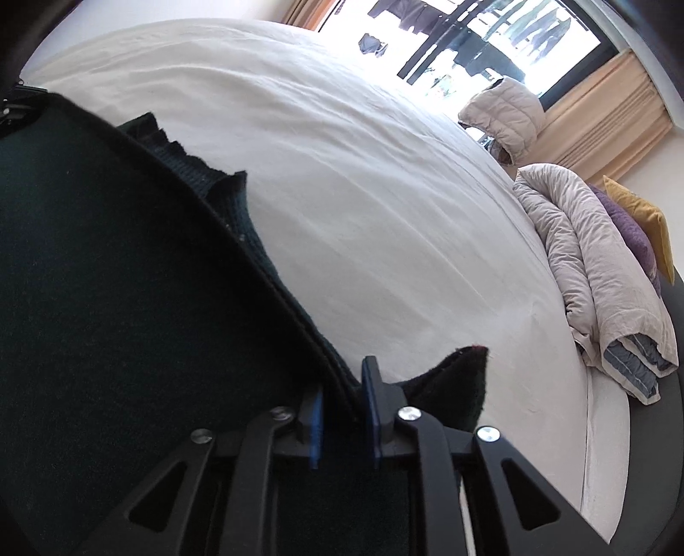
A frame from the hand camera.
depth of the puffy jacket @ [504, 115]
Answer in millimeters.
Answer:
1183
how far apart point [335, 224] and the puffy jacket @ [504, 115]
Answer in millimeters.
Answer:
1879
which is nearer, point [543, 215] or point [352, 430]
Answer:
point [352, 430]
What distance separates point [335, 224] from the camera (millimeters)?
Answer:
180
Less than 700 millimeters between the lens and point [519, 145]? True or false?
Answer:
False.
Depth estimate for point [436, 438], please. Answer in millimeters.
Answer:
65
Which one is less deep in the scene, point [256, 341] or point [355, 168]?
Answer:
point [256, 341]
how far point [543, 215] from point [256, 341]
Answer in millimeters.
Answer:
1046
